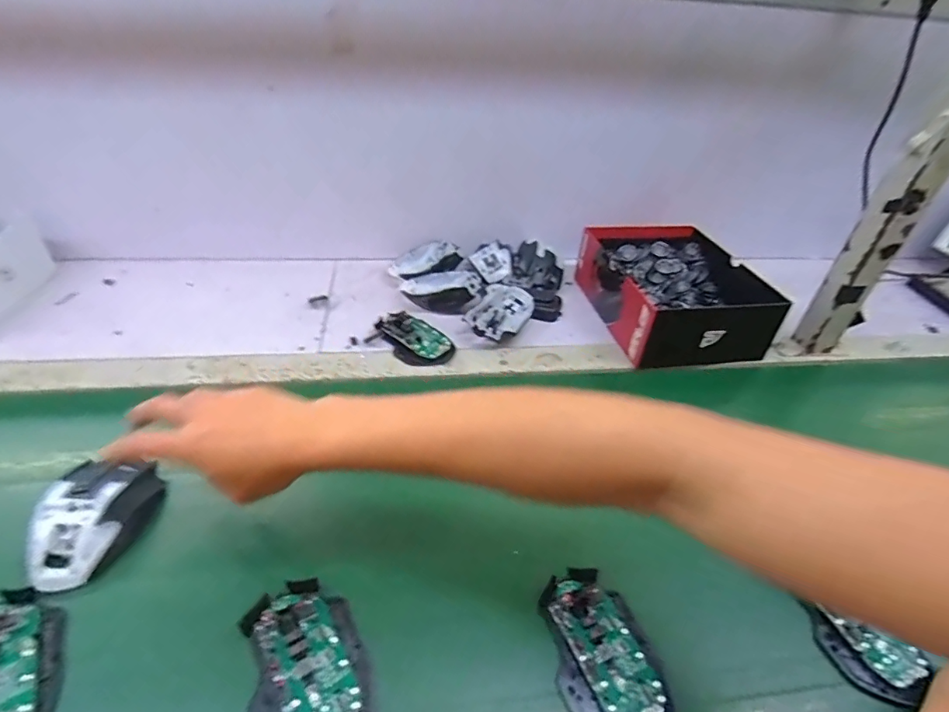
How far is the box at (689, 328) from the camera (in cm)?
69.1
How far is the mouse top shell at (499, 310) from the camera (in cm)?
65.4
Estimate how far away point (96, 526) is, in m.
0.371
